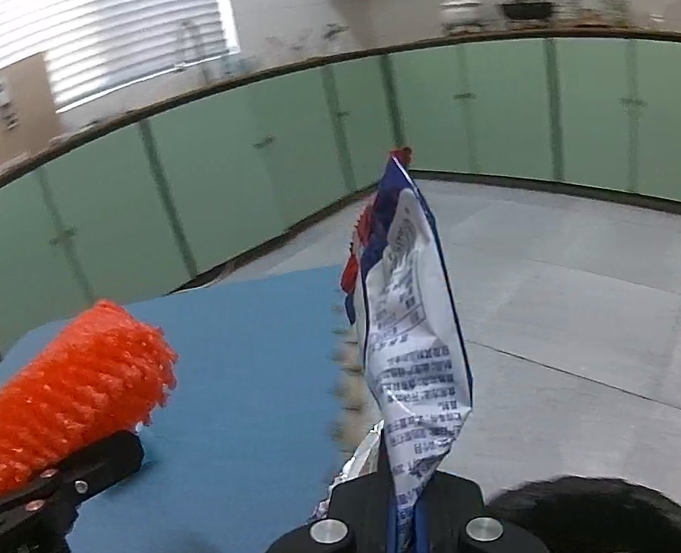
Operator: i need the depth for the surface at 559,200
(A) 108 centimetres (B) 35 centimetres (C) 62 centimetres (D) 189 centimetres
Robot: D
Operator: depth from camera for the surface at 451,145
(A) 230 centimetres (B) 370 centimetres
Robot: A
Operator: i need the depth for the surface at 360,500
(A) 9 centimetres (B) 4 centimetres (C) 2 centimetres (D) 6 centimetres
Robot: A
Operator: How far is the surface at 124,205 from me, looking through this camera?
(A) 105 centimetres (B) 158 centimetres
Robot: B
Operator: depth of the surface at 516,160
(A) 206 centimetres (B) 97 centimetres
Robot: A
